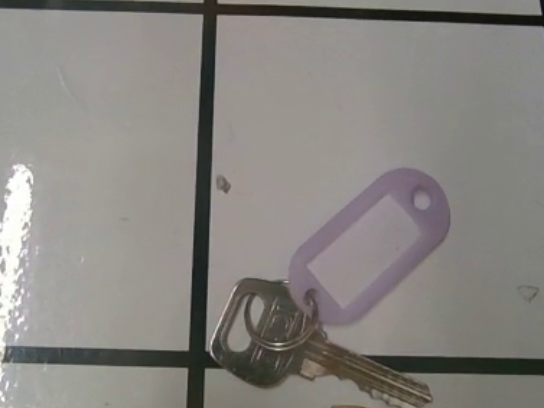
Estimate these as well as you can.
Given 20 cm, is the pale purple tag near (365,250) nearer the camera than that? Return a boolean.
True
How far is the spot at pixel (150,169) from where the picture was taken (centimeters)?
14.9 cm.
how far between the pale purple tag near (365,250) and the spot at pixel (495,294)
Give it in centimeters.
3.4 cm.
